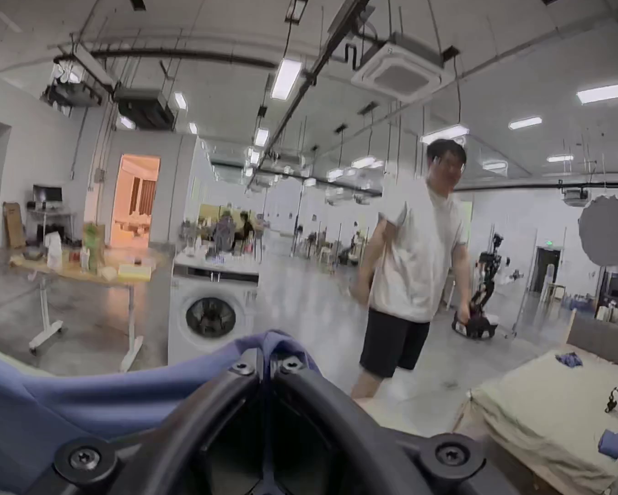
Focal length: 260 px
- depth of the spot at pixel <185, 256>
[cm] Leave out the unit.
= 169.7
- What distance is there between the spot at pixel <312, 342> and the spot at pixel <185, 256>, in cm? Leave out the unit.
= 167.0
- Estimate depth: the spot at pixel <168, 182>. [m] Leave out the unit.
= 5.627
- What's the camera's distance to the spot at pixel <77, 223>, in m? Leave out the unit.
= 4.299
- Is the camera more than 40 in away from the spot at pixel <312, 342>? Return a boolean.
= true
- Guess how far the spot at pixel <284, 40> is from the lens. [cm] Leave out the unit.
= 451.7
